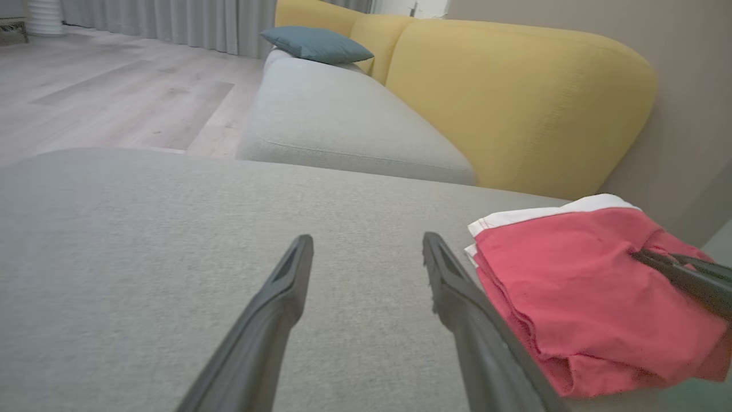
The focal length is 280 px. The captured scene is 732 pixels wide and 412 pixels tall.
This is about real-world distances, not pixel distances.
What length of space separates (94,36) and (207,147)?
2590 millimetres

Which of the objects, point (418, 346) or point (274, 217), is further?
point (274, 217)

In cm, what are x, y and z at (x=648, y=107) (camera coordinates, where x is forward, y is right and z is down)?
(60.8, 65.0, -25.6)

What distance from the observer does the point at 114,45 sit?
2252 mm

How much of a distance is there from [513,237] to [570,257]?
0.156 feet

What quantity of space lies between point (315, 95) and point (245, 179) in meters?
0.55

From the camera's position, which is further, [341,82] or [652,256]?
[341,82]

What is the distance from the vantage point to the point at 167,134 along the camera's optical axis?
1175 millimetres

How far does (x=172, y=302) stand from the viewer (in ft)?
0.59

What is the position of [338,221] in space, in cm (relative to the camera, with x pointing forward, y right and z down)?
(29.2, -2.8, 0.3)

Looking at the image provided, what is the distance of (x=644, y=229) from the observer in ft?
0.82

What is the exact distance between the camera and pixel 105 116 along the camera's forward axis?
3.847ft

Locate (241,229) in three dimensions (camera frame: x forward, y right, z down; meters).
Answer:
(0.250, -0.112, 0.010)

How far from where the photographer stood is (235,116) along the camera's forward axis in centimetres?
152.6

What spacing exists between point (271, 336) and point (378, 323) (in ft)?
0.48

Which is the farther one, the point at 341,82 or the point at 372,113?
the point at 341,82

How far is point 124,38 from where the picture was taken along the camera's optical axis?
8.345 ft

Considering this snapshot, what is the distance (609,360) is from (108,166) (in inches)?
19.56

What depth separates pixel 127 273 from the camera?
0.19 meters

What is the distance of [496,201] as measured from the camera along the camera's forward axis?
443 millimetres

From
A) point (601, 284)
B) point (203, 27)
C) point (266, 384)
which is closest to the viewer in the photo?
point (266, 384)

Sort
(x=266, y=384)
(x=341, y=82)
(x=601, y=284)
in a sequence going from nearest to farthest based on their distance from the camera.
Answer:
(x=266, y=384) < (x=601, y=284) < (x=341, y=82)

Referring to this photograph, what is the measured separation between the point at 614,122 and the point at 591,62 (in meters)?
0.16
